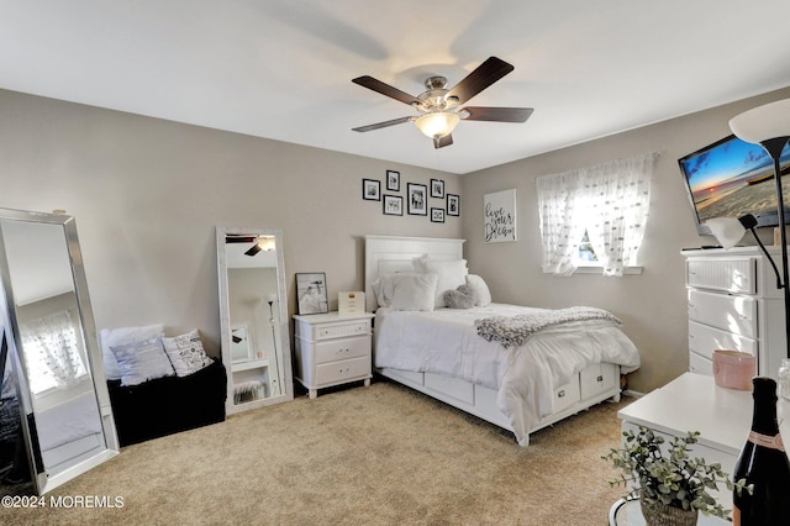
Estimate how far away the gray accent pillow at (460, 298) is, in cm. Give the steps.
Endpoints: (443, 297), (474, 297)
True span ≈ 33.2 cm
Span in pixels = 474 - 443 = 31 px
Focal length ≈ 370 px
Distance from the camera = focal length × true span / span in pixels = 370 × 33.2 / 31 = 396.3 cm
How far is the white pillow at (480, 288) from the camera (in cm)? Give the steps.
Endpoints: (474, 274), (485, 306)
True span ≈ 39.4 cm
Span in pixels = √((485 - 474)² + (306 - 274)²) = 34 px
Distance from the camera = focal length × true span / span in pixels = 370 × 39.4 / 34 = 428.8 cm
